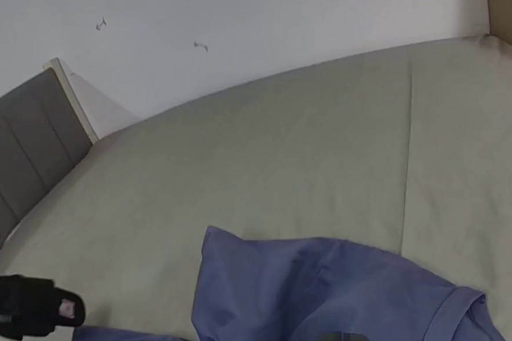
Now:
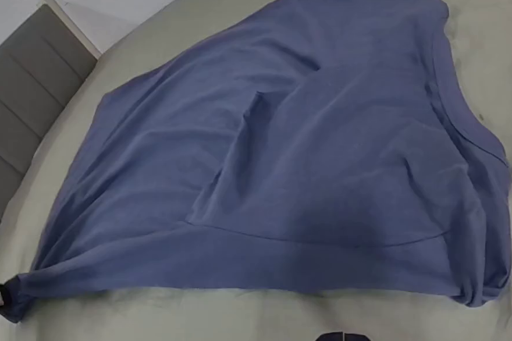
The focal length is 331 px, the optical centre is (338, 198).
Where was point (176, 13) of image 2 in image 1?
[181, 125]
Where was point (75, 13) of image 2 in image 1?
[79, 87]
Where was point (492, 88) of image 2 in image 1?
out of view
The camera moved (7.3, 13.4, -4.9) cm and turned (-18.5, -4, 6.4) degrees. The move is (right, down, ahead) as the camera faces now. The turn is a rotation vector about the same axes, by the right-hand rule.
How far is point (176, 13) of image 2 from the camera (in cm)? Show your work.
Same point in image 1: (181, 125)
Lens distortion: too large to triangulate
Estimated depth ≈ 79.0 cm
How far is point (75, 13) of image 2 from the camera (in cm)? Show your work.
Same point in image 1: (79, 87)
Lens distortion: too large to triangulate
Estimated depth ≈ 91.3 cm
